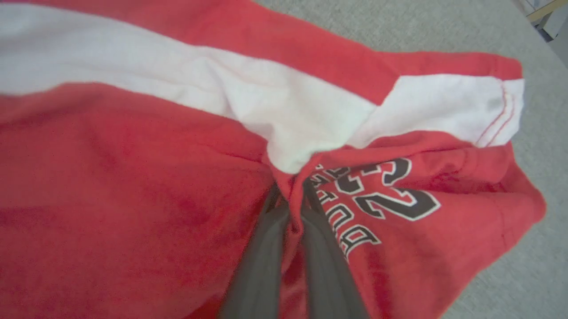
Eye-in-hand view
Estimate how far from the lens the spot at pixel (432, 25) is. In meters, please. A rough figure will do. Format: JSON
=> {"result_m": 0.11}
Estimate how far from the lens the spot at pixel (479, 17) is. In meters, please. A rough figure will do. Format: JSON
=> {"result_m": 0.12}
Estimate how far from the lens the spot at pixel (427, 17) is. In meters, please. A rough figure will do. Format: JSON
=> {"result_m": 0.11}
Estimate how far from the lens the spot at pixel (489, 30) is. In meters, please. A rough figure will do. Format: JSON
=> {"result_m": 0.12}
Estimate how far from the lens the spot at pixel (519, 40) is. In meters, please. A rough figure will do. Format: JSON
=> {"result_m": 0.12}
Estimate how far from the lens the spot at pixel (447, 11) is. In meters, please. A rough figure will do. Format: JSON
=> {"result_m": 0.11}
